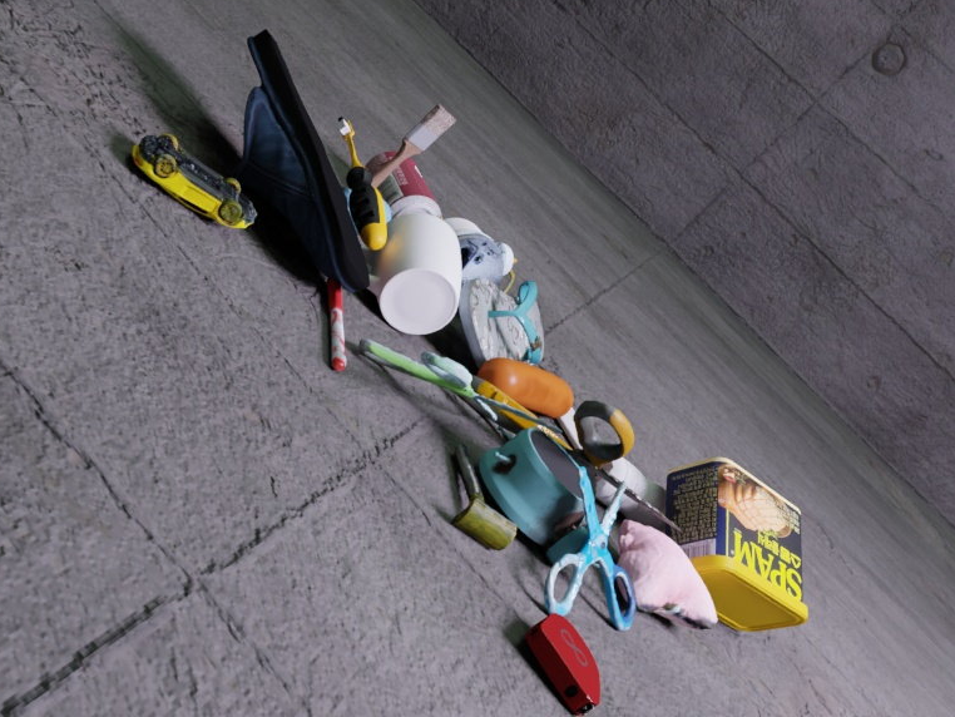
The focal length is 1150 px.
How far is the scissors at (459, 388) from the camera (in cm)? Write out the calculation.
Edge pixels: (363, 339), (554, 433)
True span across the view ≈ 16.2 cm
Span in pixels = √((554 − 363)² + (433 − 339)²) = 213 px
Depth = focal length × true span / span in pixels = 1150 × 16.2 / 213 = 87.5 cm
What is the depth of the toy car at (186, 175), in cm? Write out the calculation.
Edge pixels: (137, 142), (253, 223)
True span across the view ≈ 10.7 cm
Span in pixels = √((253 − 137)² + (223 − 142)²) = 141 px
Depth = focal length × true span / span in pixels = 1150 × 10.7 / 141 = 87.3 cm
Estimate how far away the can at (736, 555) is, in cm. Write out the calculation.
Edge pixels: (734, 461), (734, 629)
True span across the view ≈ 14.8 cm
Span in pixels = 629 − 461 = 168 px
Depth = focal length × true span / span in pixels = 1150 × 14.8 / 168 = 101.3 cm
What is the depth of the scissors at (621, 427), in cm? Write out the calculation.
Edge pixels: (469, 398), (678, 531)
True span across the view ≈ 20.0 cm
Span in pixels = √((678 − 469)² + (531 − 398)²) = 248 px
Depth = focal length × true span / span in pixels = 1150 × 20.0 / 248 = 92.7 cm
